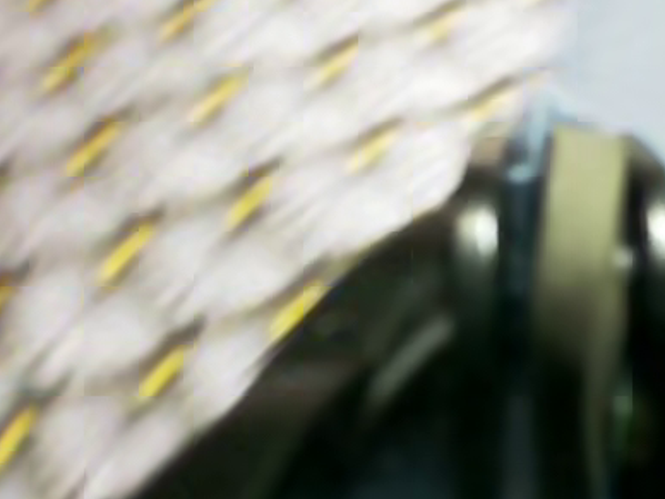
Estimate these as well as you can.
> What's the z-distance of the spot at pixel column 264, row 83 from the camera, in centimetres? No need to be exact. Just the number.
23
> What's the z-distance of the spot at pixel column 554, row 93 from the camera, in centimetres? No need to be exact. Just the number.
21
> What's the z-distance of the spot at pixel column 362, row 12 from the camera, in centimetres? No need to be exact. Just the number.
23
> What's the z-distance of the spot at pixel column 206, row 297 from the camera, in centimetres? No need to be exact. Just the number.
20
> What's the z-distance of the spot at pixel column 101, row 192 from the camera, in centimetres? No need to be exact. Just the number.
22
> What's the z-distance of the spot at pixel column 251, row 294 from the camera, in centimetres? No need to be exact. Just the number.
20
